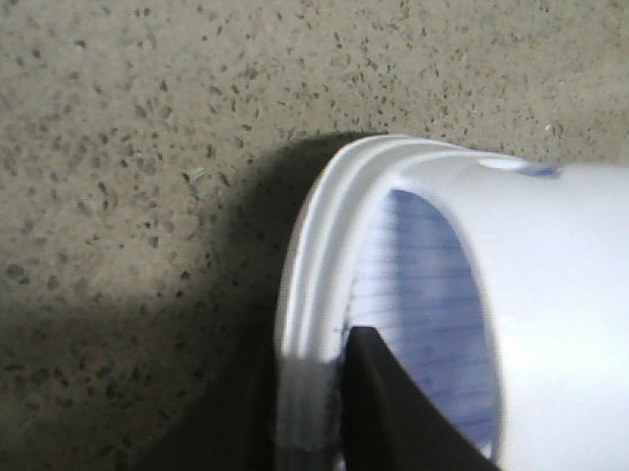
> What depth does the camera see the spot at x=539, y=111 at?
about 0.237 m
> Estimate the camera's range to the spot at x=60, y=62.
about 0.114 m
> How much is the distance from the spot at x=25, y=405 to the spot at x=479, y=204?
about 0.102 m
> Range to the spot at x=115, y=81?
about 0.121 m
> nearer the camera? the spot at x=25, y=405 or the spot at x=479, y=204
the spot at x=25, y=405
